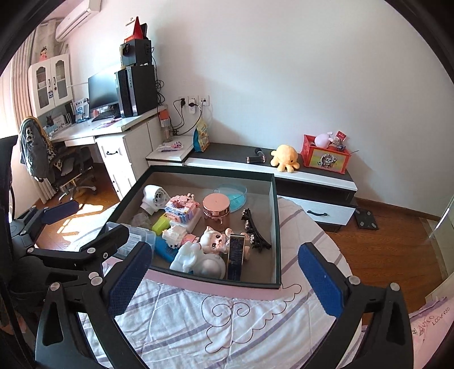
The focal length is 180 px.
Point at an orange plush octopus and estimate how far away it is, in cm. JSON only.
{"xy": [285, 157], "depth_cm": 101.2}
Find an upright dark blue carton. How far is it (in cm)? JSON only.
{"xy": [235, 258], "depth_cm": 21.5}
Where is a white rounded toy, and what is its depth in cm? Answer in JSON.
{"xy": [199, 262], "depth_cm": 20.4}
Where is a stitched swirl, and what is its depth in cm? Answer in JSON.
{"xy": [241, 321], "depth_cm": 18.6}
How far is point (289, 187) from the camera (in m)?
1.075
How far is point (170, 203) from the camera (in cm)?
29.3
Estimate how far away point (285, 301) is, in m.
0.203
